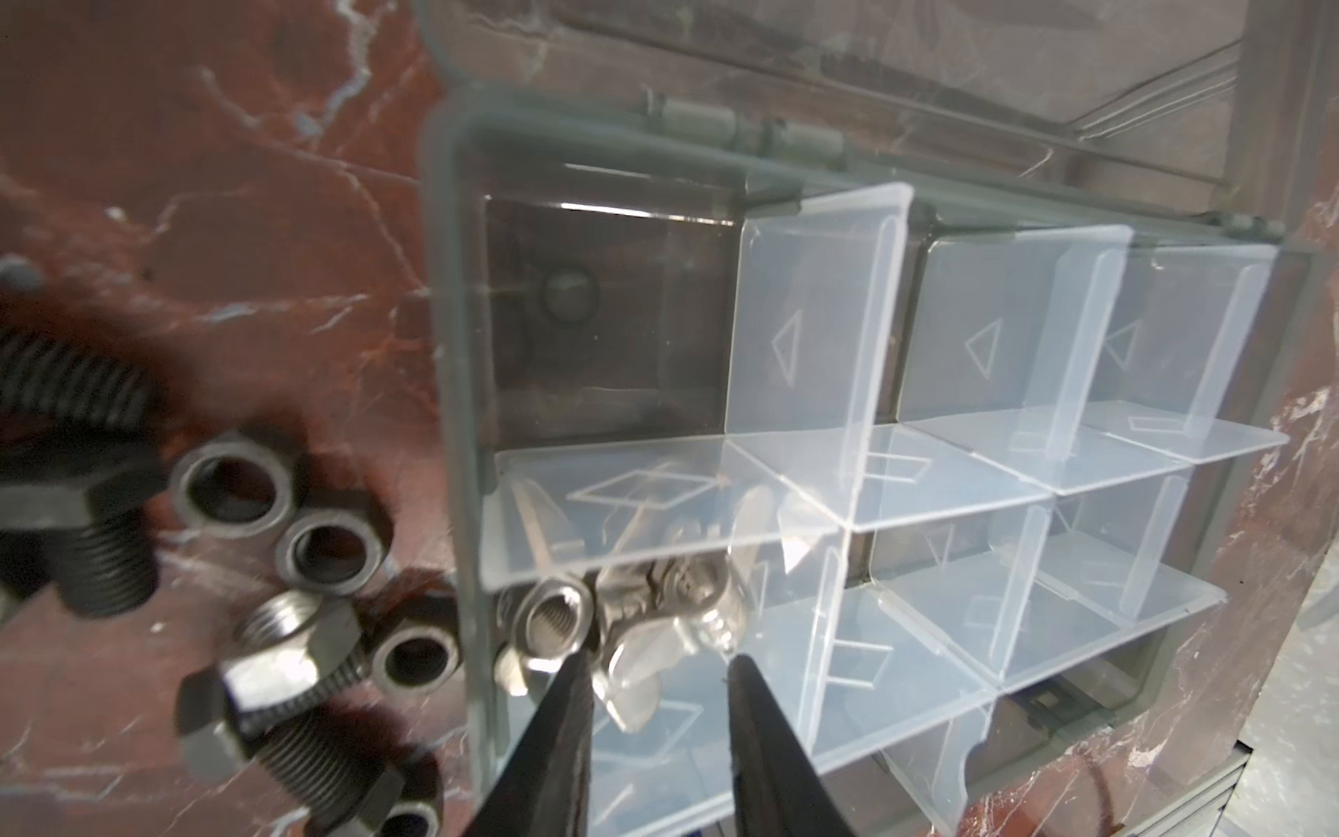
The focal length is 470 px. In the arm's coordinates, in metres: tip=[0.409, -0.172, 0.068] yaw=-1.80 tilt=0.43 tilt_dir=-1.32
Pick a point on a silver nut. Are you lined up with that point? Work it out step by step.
Silver nut: pixel (555, 625)
Going straight down, the gripper lands at: (634, 630)
Gap right in the image ≈ -0.017 m
Gap up in the image ≈ 0.004 m
Image right, in the arm's axes = (cos(yaw), sin(yaw)) = (cos(-1.80), sin(-1.80)) = (-0.227, -0.974)
Image up, in the arm's axes = (-sin(yaw), cos(yaw)) = (0.974, -0.227)
Move = gap right × image right + gap up × image up = -0.017 × (-0.227, -0.974) + 0.004 × (0.974, -0.227) = (0.008, 0.016) m
New position = tip + move = (0.409, -0.172) + (0.008, 0.016) = (0.417, -0.156) m
Length of the move = √(0.008² + 0.016²) = 0.018 m
Lined up (within 0.02 m)? 0.018 < 0.02, so yes
